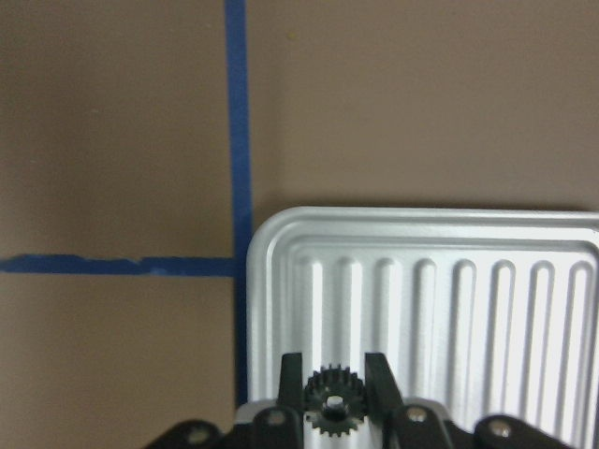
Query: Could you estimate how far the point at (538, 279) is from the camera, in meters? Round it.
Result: 0.26 metres
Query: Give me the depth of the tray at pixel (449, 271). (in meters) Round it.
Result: 0.26 metres
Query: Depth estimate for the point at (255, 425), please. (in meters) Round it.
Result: 0.11 metres
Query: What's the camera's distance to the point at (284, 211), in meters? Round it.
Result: 0.25 metres
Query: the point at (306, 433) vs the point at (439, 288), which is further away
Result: The point at (439, 288)
